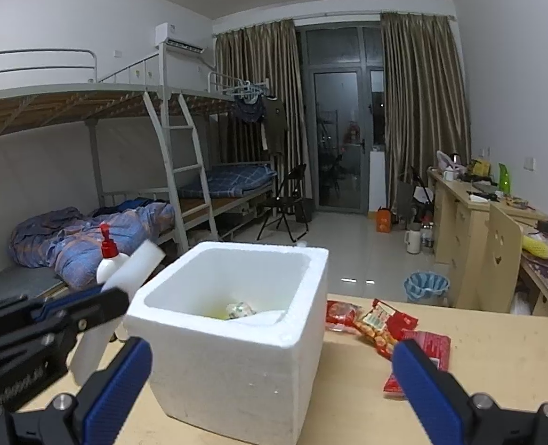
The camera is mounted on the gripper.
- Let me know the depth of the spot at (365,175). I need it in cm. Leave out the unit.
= 359
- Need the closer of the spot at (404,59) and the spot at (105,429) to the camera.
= spot at (105,429)
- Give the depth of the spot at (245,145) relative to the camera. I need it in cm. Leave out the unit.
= 397
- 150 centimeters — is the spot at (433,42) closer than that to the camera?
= no
